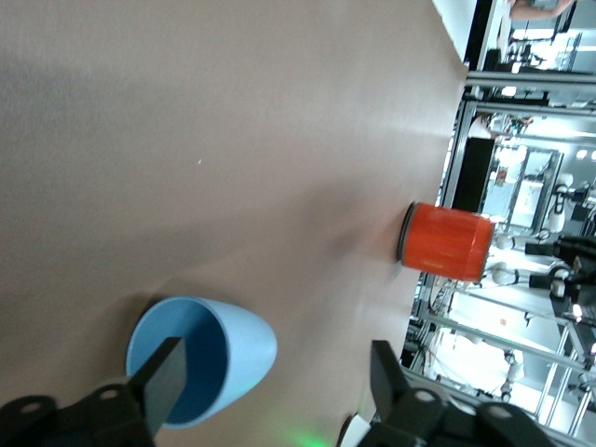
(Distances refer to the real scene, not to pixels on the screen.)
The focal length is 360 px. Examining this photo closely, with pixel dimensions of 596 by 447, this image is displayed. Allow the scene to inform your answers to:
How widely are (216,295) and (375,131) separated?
395mm

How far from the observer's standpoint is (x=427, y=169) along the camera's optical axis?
1.07 meters

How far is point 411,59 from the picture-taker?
0.66 m

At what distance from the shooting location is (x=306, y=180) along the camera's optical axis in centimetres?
41.1

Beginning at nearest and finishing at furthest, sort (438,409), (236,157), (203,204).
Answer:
1. (438,409)
2. (203,204)
3. (236,157)

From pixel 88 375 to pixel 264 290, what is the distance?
0.619ft

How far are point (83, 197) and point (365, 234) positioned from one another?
523 millimetres

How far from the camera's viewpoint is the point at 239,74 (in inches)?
10.84

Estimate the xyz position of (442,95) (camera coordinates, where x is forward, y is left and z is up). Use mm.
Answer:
(1011, -400, 372)

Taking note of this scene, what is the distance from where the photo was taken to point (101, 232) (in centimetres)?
20.5

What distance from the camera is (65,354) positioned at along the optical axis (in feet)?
0.66

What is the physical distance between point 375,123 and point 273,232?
0.30 meters

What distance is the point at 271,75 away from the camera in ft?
1.02

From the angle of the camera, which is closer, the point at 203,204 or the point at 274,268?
the point at 203,204

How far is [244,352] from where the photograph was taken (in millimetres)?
267

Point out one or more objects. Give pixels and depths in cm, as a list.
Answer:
- cup (244,346): 26.9 cm

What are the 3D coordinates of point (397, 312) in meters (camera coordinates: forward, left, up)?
(1.168, -0.312, -0.275)

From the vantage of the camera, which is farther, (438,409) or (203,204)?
(203,204)
